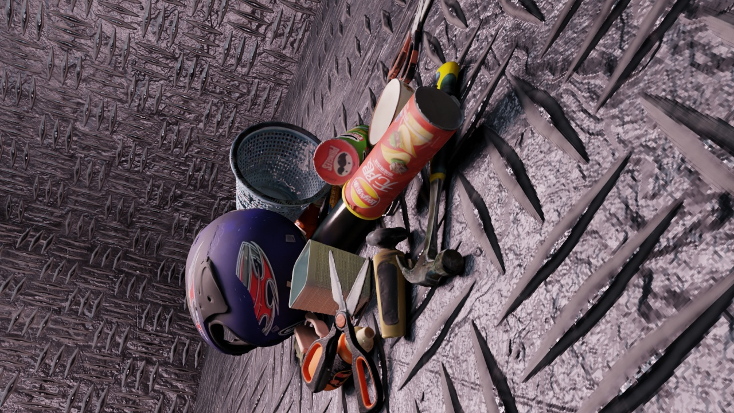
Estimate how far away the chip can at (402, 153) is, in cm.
69.3
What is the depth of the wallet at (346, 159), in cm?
113.9
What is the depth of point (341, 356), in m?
0.755
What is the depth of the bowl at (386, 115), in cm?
85.0
